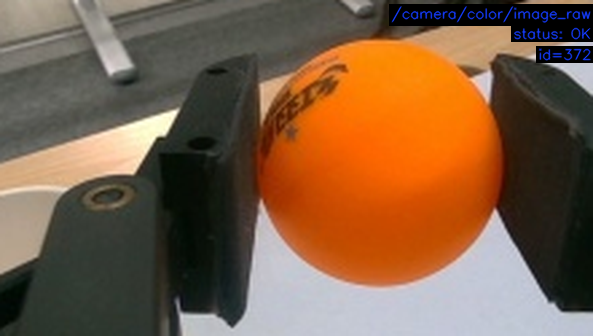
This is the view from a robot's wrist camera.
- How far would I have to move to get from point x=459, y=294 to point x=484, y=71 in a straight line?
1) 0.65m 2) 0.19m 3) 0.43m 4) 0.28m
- 4)
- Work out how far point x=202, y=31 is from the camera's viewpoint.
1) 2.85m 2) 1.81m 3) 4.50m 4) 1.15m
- 2)
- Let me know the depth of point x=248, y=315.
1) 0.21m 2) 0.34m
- 2)
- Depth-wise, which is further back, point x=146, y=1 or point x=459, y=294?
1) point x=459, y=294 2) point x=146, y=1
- 2)
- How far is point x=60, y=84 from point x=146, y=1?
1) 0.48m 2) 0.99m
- 1)
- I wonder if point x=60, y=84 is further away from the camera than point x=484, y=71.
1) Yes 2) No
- 1)
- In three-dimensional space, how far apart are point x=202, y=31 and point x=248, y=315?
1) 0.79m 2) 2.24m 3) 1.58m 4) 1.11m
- 3)
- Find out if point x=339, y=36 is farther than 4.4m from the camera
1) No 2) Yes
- 1)
